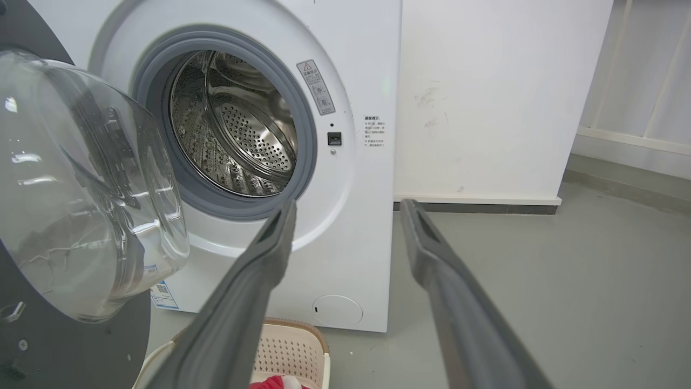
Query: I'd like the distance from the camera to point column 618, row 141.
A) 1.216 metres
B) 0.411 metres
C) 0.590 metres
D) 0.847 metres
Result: A) 1.216 metres
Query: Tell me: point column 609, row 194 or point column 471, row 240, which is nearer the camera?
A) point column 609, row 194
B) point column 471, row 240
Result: B) point column 471, row 240
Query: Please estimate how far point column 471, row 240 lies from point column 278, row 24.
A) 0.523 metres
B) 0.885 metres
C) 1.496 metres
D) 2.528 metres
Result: B) 0.885 metres
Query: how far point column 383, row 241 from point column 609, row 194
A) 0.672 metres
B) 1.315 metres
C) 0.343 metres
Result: B) 1.315 metres
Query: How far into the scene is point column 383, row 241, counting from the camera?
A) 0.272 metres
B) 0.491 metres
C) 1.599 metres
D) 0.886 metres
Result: B) 0.491 metres
